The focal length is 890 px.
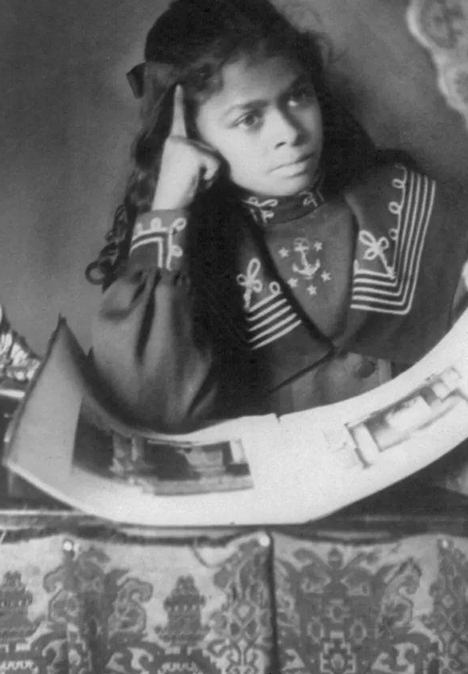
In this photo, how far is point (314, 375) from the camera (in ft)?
8.05

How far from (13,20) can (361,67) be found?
39.4 inches

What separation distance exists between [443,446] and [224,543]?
0.63 metres

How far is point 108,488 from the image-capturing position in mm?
2449

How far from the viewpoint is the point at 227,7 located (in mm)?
2456

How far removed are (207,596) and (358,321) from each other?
2.76 ft

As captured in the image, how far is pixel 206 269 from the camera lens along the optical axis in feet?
8.05

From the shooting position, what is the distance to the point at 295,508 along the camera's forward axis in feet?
7.75

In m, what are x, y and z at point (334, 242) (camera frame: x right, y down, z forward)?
(0.28, -0.26, 2.48)

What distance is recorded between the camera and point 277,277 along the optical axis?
2481 millimetres

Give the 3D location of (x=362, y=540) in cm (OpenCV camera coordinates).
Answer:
(33, 53, 233)

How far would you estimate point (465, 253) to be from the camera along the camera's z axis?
2.43 m

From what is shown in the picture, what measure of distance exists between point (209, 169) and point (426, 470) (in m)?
1.00

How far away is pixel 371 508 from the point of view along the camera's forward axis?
2.36 meters

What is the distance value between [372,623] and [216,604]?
1.35 feet

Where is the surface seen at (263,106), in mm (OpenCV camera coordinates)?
(81, -633, 2436)

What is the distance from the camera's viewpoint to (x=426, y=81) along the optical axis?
2423 mm

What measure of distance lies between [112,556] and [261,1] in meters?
1.58
